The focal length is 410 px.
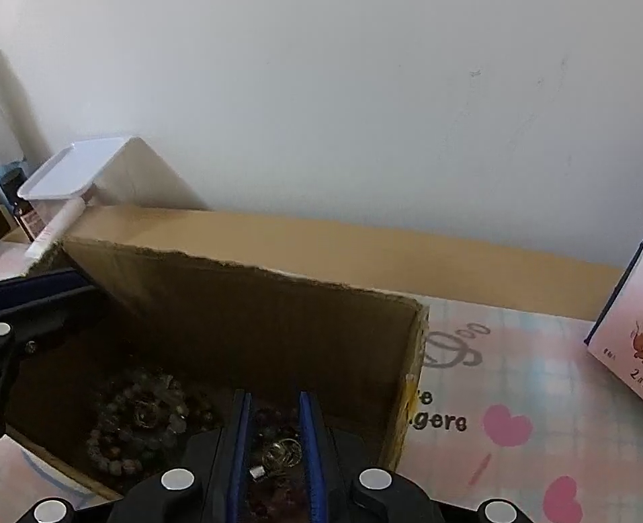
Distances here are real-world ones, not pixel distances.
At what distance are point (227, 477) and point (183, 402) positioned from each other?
148 mm

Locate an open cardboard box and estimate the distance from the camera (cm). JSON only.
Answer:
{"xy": [247, 286], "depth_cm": 15.8}

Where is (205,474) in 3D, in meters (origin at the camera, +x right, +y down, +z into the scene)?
(-0.024, 0.045, 0.077)

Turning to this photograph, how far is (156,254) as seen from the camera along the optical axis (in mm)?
164

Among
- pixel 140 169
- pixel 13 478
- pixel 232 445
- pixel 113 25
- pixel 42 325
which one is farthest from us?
pixel 140 169

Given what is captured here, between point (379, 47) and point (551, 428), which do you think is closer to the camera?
point (551, 428)

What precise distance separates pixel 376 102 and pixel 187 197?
210 millimetres

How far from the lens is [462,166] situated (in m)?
0.30

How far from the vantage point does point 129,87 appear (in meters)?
0.32

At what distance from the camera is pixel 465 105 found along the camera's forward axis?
27.2 centimetres

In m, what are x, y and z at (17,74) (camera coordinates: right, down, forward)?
(-0.310, -0.211, 0.317)

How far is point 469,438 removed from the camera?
0.21 meters

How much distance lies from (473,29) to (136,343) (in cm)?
29.4

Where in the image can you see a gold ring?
(149, 414)

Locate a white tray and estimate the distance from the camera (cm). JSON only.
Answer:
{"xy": [72, 172], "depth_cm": 32.2}

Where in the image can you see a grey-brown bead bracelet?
(119,434)

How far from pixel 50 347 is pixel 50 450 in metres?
0.11

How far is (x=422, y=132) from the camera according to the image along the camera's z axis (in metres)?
0.30

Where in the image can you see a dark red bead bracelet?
(281,497)

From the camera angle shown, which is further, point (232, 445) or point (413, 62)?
point (413, 62)

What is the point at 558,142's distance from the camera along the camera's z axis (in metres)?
0.27

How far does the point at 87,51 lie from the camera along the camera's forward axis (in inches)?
11.60
